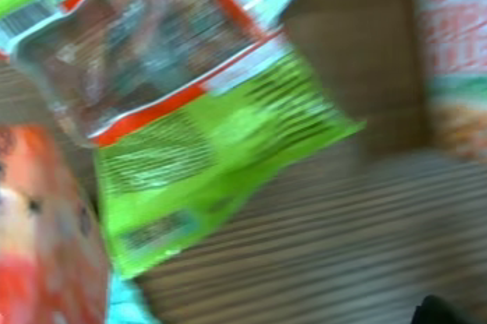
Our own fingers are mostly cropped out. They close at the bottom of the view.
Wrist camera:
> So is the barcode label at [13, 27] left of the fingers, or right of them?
Left, as far as I can tell.
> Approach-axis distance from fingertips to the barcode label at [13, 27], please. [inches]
5.8 in from the fingertips.
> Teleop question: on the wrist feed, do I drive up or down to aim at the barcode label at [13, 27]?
Should be up.
